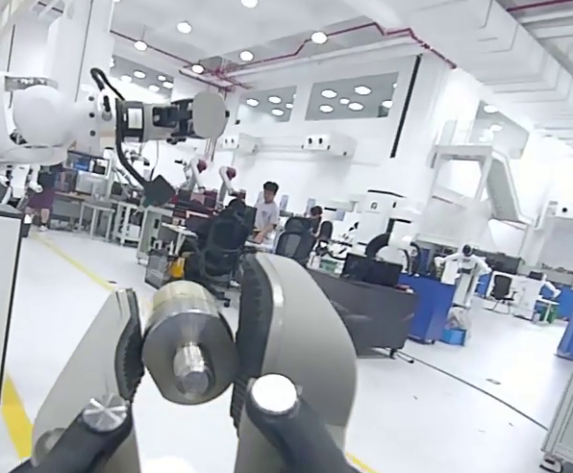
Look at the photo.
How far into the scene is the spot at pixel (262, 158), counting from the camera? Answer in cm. That's 680 cm.
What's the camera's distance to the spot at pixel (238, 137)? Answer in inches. Close to 261 in.
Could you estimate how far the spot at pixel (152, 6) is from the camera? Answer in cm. 620 cm from the camera.
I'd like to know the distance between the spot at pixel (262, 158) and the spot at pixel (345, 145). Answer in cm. Straight line: 116 cm.
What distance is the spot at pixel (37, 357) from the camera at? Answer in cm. Estimated at 235 cm.
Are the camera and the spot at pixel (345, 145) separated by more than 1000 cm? no
